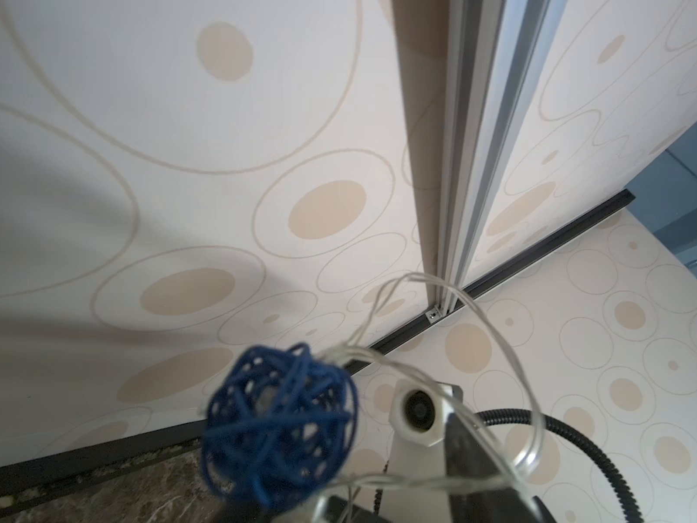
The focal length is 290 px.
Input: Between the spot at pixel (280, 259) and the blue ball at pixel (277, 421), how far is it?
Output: 6.8 inches
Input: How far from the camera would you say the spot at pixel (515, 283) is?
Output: 26.7 inches
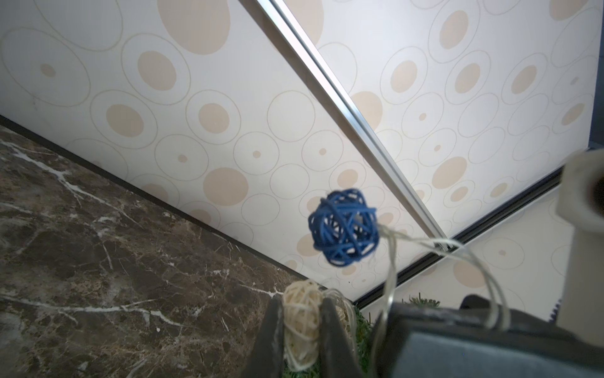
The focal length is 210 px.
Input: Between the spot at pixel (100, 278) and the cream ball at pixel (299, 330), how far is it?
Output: 14.3 inches
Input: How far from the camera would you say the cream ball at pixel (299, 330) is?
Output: 3.3 inches
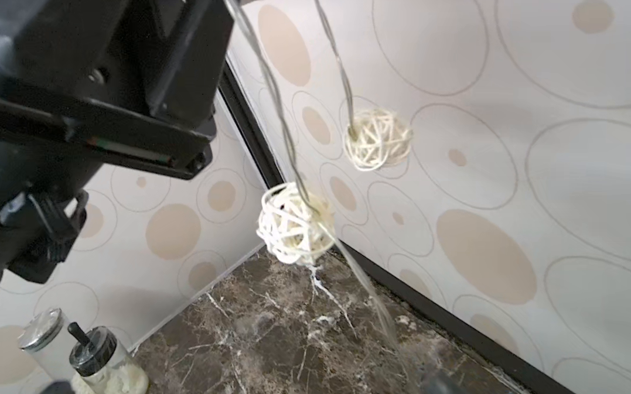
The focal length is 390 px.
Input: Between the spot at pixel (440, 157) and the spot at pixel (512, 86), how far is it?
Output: 4.3 inches
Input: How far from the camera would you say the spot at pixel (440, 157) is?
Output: 15.4 inches
